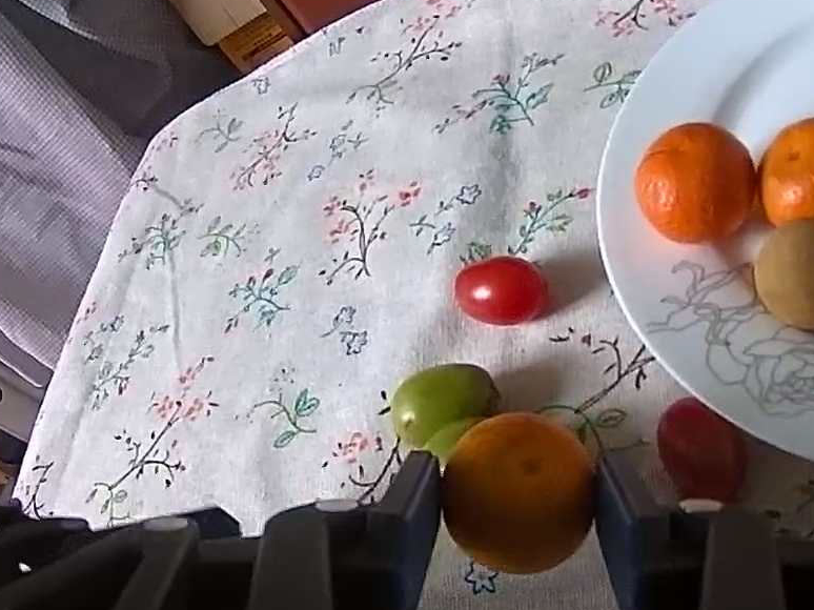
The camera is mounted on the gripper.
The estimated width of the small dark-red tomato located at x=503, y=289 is 0.021 metres.
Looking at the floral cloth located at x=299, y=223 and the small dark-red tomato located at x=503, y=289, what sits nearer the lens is the small dark-red tomato.
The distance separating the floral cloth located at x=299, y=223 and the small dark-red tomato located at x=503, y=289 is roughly 0.138 metres.
